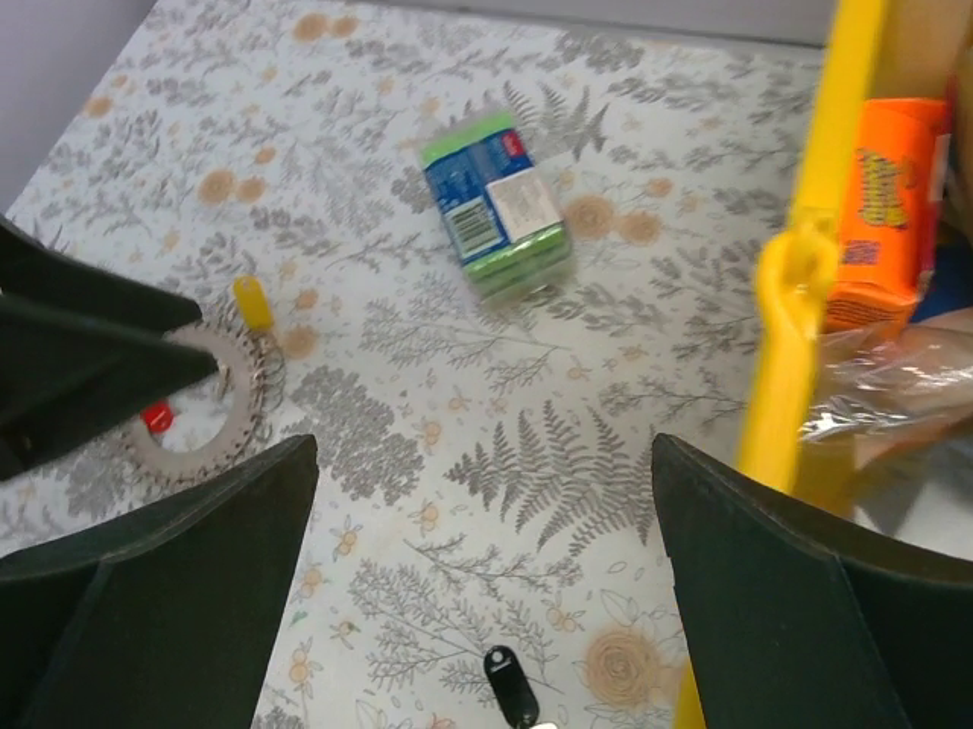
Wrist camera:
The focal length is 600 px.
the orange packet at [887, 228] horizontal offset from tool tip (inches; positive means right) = 6.8
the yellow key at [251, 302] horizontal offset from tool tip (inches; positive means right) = -7.5
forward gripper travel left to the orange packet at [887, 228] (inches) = 5.1
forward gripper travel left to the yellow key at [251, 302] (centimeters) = 27.0
